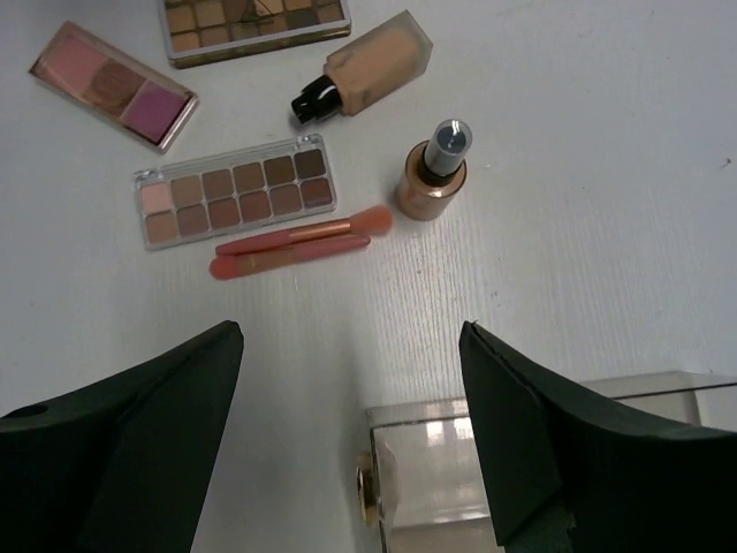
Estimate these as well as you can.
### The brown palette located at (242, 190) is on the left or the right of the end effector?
Should be left.

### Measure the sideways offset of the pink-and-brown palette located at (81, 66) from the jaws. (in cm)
Roughly 19.1 cm left.

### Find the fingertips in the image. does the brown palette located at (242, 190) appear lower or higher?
The brown palette located at (242, 190) is higher in the image.

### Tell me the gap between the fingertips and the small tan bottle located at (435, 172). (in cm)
Around 12.6 cm, I'd say.

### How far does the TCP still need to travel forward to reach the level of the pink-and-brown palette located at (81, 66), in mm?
224 mm.

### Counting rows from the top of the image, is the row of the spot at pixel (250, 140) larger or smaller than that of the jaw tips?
The row number is smaller for the spot at pixel (250, 140).

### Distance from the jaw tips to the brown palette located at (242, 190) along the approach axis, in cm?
Around 15.6 cm to go.

